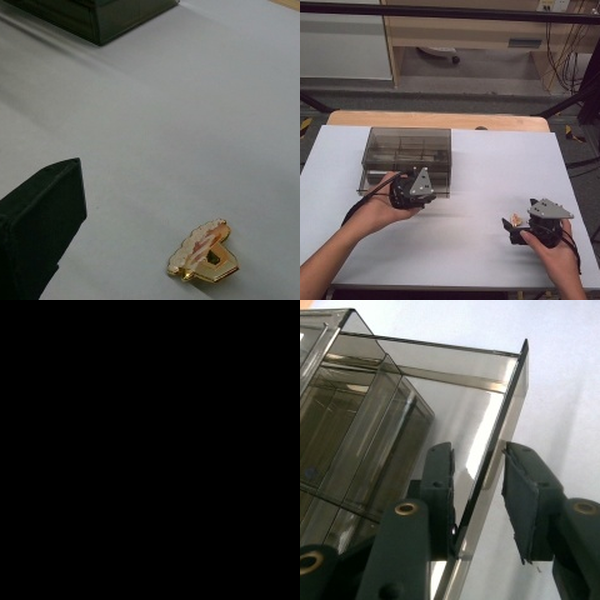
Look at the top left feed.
the gold pin at pixel column 205, row 250 width across	0.03 meters
the gold pin at pixel column 205, row 250 range from camera	0.13 meters
